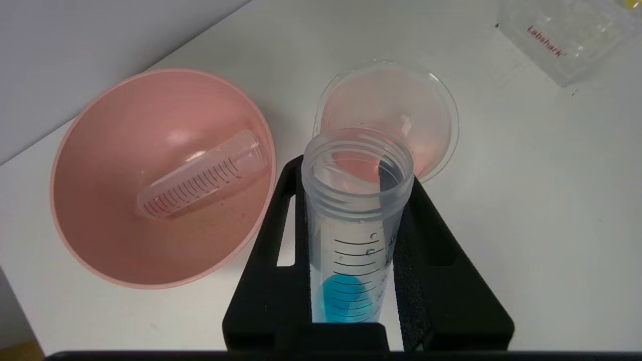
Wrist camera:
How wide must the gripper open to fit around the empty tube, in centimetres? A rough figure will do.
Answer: 3 centimetres.
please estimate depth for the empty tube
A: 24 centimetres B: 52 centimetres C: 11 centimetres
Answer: A
